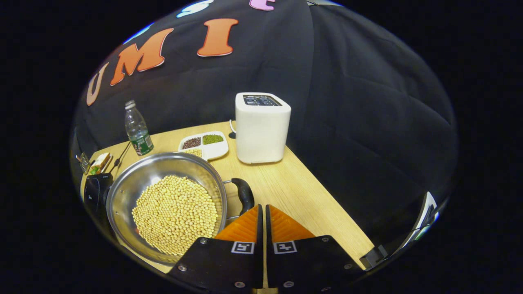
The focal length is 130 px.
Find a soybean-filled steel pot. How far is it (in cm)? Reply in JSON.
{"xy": [178, 163], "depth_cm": 25.2}
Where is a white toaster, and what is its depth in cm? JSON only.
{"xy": [262, 109], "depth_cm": 26.0}
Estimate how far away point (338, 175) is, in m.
0.651
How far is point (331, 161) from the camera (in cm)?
67.8
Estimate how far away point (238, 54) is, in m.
0.473
